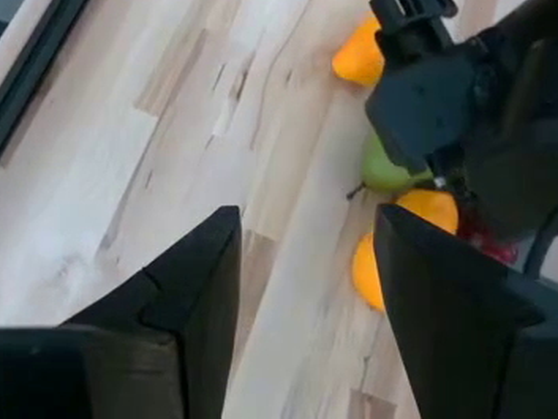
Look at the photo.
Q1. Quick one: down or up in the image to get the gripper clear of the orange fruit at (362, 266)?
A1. up

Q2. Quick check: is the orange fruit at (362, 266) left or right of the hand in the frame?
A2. right

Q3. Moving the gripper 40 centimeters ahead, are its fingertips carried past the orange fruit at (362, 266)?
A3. yes

